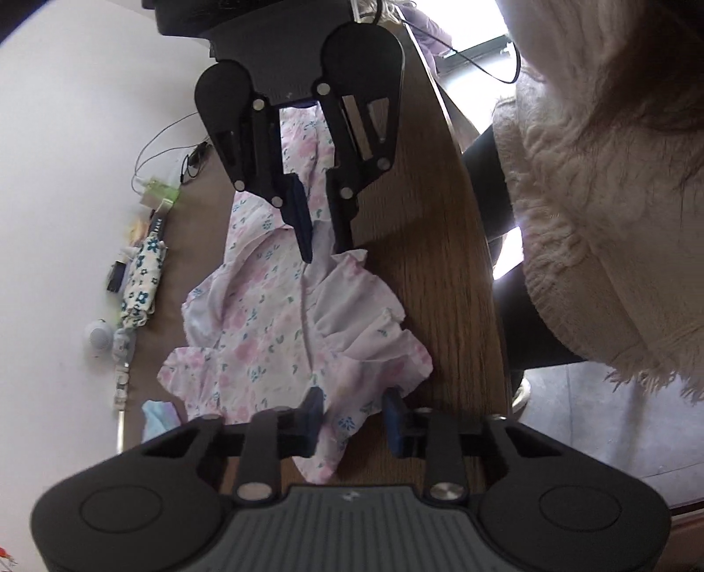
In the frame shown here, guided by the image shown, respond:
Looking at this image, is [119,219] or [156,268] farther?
[119,219]

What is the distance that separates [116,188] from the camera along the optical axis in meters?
0.633

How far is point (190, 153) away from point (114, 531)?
2.980 ft

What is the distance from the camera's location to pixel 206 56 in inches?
31.64

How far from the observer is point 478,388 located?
147 mm

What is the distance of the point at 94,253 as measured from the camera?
596 millimetres

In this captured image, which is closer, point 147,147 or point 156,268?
point 156,268

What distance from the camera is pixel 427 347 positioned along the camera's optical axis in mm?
172

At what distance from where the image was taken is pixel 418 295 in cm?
18.5

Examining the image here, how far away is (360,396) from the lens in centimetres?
15.7

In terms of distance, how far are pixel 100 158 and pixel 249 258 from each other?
736 millimetres

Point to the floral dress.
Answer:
(282, 335)

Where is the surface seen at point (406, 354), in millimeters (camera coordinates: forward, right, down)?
(158, 27, 18)

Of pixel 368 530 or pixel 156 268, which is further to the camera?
pixel 156 268

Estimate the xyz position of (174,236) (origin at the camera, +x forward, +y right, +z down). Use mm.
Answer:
(595, -368, -171)

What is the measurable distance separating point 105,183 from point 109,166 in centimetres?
5.1

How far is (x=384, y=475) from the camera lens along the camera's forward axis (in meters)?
0.161

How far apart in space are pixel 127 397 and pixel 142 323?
0.144 meters
